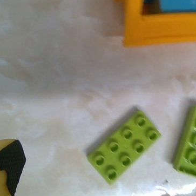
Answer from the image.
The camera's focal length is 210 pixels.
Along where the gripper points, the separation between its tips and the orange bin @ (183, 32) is 112 mm.
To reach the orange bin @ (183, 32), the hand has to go right.
